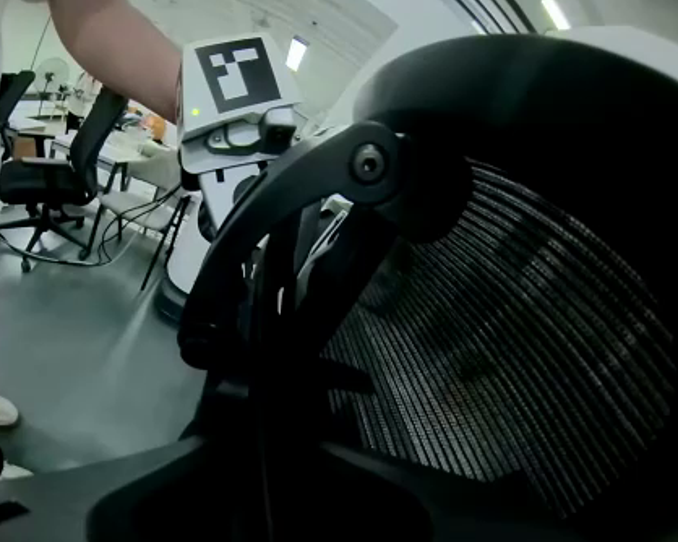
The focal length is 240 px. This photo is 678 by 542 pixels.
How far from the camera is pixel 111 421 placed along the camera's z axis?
55.0 cm

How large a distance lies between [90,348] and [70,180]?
2.996ft

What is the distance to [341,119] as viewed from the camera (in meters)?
1.692

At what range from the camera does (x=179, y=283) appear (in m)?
1.128

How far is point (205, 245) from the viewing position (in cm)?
106.4

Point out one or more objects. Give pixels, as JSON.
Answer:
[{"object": "mesh", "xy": [495, 348]}]

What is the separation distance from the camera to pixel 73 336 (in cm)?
66.5

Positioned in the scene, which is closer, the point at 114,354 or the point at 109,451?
the point at 109,451

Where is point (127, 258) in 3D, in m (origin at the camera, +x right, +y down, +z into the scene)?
(-1.419, -0.148, 1.290)

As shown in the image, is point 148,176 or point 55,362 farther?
point 148,176

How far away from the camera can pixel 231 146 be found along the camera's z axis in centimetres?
18.0

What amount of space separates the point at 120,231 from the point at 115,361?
1.074 meters

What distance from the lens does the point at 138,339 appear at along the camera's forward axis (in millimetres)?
918

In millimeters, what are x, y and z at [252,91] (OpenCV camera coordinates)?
(-56, -138, 162)

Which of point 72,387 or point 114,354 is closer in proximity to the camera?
point 72,387

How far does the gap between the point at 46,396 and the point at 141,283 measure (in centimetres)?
92.1

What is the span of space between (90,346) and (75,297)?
34.4cm

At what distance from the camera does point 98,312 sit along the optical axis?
0.850m
